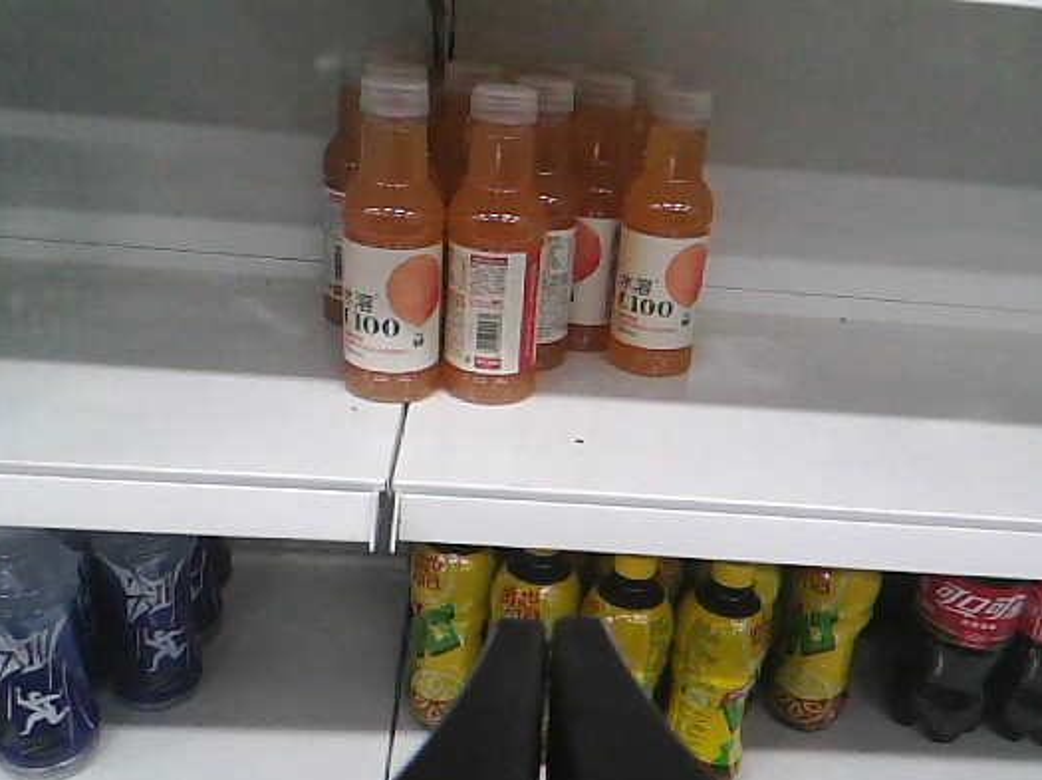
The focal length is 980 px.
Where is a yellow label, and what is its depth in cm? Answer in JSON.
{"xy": [717, 650], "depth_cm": 68.8}
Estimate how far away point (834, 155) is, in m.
0.813
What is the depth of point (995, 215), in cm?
84.1
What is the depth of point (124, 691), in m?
0.777
